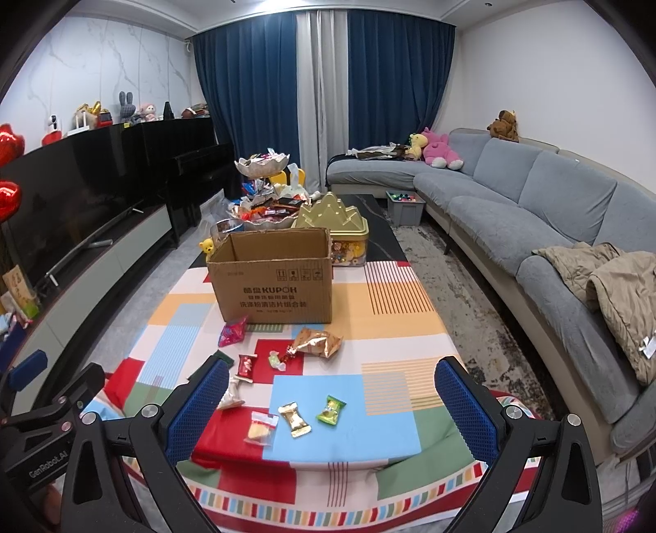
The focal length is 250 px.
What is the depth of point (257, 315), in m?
0.493
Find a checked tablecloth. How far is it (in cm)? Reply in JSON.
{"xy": [390, 295], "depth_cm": 58.3}
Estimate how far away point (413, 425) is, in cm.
32.1
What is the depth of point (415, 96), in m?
2.159
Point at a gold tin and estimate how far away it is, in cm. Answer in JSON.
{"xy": [332, 215], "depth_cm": 62.8}
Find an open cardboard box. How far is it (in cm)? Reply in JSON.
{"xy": [273, 281], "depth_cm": 44.7}
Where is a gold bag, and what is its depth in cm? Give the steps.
Position in the image: (318, 341)
Edges: (295, 338), (340, 347)
Apparent size = √((340 - 295)² + (347 - 338)²) = 46 px
Actual size ≈ 8.1 cm
Depth = focal length · actual size / apparent size = 250 · 8.1 / 46 = 44.0 cm
